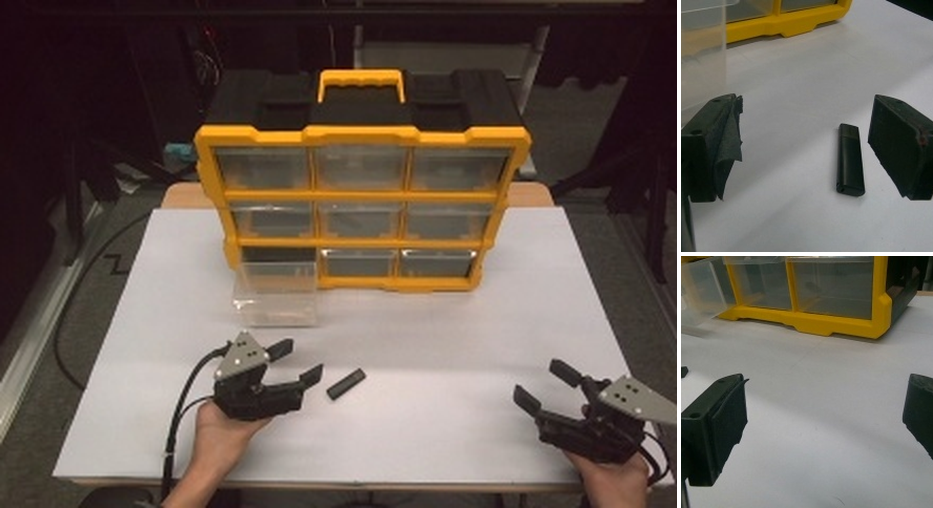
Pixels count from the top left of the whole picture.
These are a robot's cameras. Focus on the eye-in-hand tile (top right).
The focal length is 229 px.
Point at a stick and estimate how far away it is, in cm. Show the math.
Location: (849, 158)
Edge pixels: (838, 160), (861, 160)
Span in the image = 861 − 838 = 23 px
Real span ≈ 1.7 cm
Depth = focal length × real span / span in the image = 229 × 1.7 / 23 = 16.9 cm
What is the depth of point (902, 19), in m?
0.421
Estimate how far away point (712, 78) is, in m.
0.149
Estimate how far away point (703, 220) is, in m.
0.126
